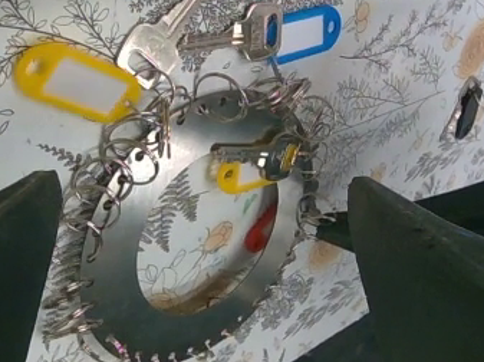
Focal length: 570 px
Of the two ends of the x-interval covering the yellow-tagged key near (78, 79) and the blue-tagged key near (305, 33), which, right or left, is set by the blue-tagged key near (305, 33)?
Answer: right
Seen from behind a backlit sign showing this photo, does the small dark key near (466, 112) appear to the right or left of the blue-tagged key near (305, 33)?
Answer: left
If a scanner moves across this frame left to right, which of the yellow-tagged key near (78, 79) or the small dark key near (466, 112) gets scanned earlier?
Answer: the yellow-tagged key
